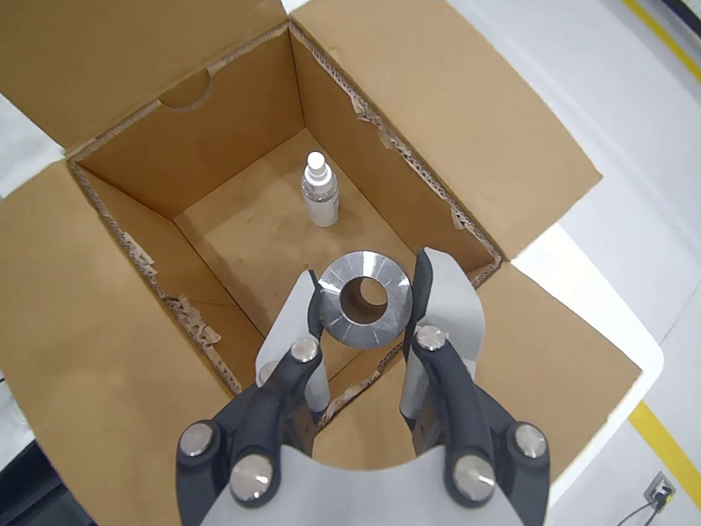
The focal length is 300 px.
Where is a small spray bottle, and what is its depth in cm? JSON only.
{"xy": [318, 193], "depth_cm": 30.5}
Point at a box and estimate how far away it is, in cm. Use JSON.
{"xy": [423, 88], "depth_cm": 26.8}
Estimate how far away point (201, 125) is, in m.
0.292
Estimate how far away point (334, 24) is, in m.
0.271
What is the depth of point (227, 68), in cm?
26.1
